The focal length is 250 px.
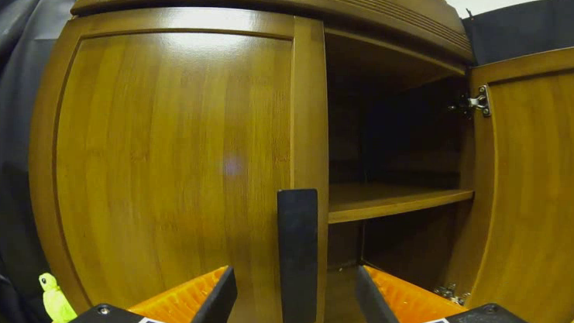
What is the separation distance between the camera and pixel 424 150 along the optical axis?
39.2 cm

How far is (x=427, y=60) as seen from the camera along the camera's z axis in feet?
0.865

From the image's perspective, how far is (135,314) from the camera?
0.070m

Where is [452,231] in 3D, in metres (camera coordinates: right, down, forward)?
(0.278, 0.135, 0.335)

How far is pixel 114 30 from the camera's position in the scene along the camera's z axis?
0.148m

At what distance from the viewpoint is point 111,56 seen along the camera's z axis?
0.149 meters

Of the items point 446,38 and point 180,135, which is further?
point 446,38

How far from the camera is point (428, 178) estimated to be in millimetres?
385

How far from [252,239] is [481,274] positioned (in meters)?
0.368

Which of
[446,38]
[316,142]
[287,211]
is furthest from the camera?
[446,38]

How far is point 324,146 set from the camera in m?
0.205

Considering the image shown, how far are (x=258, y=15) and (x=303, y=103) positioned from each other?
104 millimetres

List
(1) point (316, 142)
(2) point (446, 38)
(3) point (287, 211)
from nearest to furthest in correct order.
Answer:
(3) point (287, 211) → (1) point (316, 142) → (2) point (446, 38)

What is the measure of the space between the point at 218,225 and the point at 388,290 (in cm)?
12.8

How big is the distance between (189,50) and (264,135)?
10.2 centimetres

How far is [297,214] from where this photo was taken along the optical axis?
0.510 ft

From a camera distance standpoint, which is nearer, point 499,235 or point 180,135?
point 180,135

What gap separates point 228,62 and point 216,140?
0.073m

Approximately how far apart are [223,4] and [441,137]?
380 millimetres

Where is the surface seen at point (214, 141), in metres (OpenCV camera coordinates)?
(-0.054, -0.017, 0.178)

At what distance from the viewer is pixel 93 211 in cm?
14.4

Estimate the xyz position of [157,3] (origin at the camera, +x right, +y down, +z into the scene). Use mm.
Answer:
(-123, -166, 162)

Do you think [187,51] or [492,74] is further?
[492,74]
